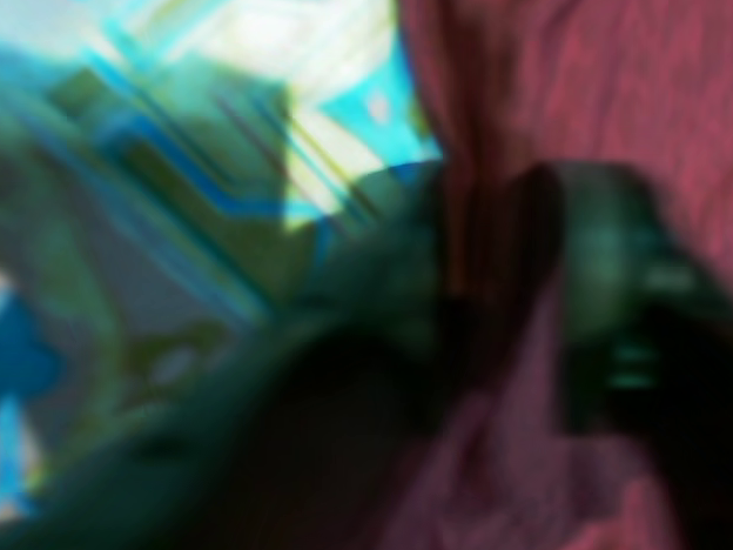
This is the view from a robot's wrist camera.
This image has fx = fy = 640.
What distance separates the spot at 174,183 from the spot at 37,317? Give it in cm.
The estimated distance from the spot at 37,317 to the spot at 174,183 is 2.7 cm.
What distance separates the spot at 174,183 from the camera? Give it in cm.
Relative to the camera, the spot at 174,183 sits at a depth of 10.7 cm.
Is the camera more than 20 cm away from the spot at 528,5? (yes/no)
No
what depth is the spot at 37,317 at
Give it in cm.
From the viewpoint of this photo, the spot at 37,317 is 10.9 cm away.
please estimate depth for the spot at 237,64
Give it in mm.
In this image, the depth of the spot at 237,64 is roughly 104 mm.
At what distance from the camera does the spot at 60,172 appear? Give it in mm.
The distance from the camera to the spot at 60,172 is 105 mm.
